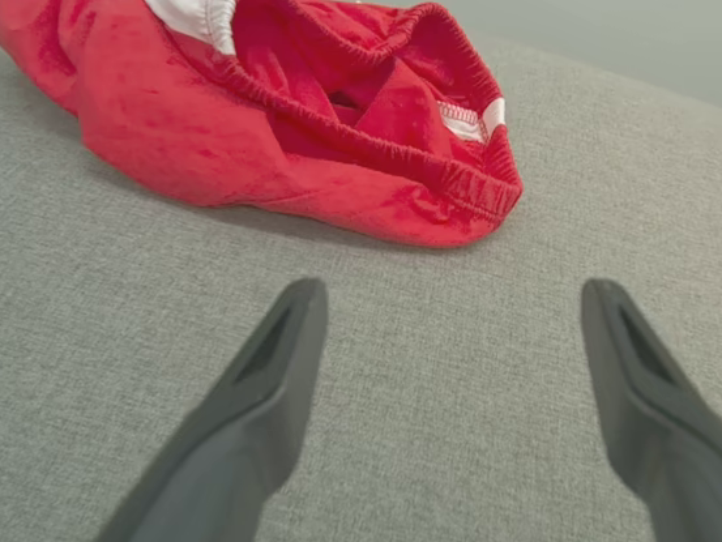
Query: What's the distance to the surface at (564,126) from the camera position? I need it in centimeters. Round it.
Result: Maybe 37 cm.
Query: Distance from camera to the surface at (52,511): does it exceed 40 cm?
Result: No.
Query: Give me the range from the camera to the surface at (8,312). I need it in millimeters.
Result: It's roughly 226 mm from the lens.
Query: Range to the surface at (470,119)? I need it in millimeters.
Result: About 327 mm from the camera.
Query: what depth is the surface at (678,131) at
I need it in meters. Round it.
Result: Its depth is about 0.40 m.
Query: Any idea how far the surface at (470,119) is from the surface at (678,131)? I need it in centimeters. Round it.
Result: Best guess: 17 cm.
